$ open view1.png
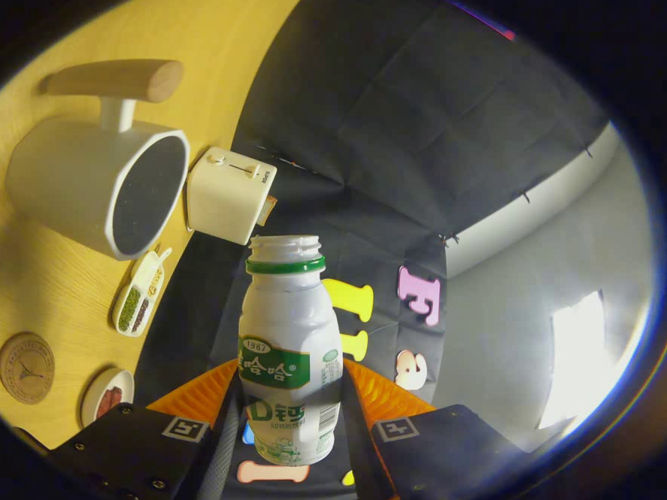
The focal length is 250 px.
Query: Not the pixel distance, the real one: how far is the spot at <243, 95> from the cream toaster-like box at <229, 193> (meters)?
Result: roughly 0.287 meters
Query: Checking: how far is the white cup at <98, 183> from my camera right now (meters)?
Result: roughly 0.056 meters
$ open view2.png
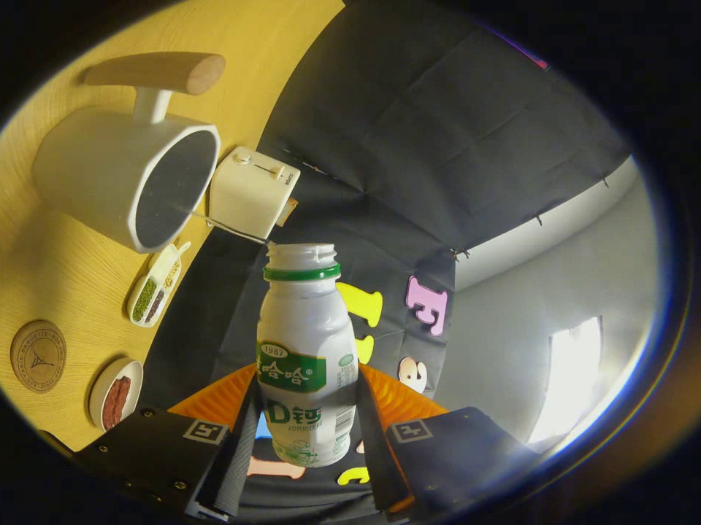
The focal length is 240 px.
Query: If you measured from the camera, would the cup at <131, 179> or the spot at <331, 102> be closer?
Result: the cup at <131, 179>
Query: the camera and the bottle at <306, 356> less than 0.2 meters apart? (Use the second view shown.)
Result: yes
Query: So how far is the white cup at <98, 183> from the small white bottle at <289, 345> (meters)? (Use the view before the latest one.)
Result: roughly 0.108 meters
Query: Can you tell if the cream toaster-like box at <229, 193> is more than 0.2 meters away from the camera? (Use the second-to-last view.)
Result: yes
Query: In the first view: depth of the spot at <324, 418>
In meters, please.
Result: roughly 0.103 meters
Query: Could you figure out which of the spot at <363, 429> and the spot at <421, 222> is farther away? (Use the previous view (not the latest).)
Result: the spot at <421, 222>
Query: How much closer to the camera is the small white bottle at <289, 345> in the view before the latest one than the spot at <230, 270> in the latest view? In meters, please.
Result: 0.546 meters
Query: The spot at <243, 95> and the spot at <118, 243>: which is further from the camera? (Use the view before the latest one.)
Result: the spot at <243, 95>
